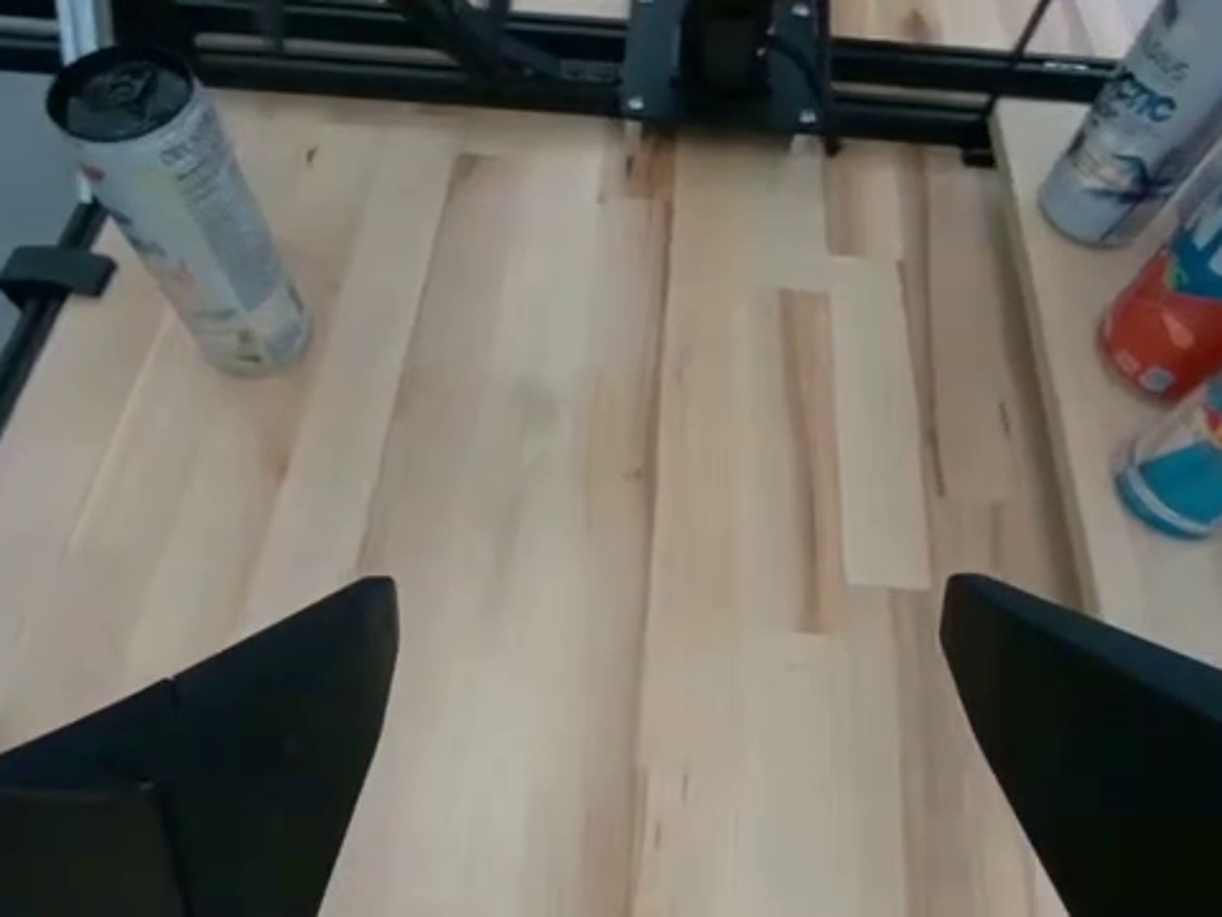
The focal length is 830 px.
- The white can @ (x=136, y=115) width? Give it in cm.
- 5.5 centimeters
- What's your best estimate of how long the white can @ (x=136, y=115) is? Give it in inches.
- 6.2 inches
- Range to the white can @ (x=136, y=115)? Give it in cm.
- 30.8 centimeters
